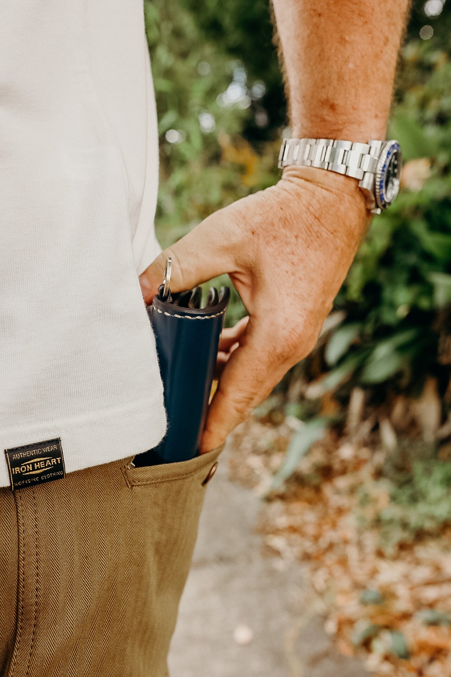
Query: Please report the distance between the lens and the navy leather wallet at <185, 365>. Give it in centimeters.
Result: Looks like 35.2 cm.
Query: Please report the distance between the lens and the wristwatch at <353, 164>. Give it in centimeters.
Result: Looks like 40.5 cm.
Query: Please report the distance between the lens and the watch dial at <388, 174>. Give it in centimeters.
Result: Looks like 42.3 cm.
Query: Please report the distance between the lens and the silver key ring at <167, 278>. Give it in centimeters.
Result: Looks like 35.2 cm.
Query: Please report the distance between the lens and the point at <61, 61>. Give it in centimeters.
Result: Looks like 31.5 cm.
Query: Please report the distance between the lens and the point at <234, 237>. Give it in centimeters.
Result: Looks like 37.8 cm.
